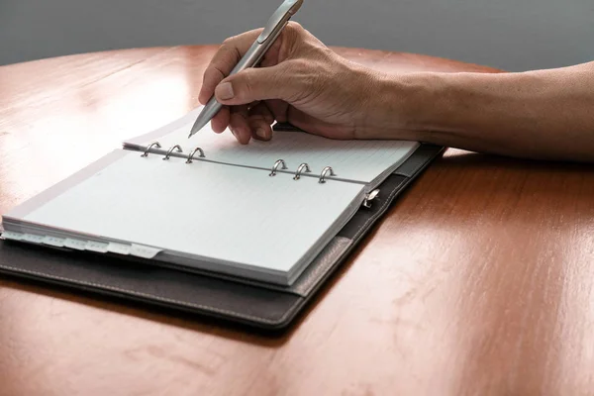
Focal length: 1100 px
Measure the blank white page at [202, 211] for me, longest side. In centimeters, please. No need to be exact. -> That's around 21 cm.
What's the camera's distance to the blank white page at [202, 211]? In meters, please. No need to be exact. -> 0.74 m or so.
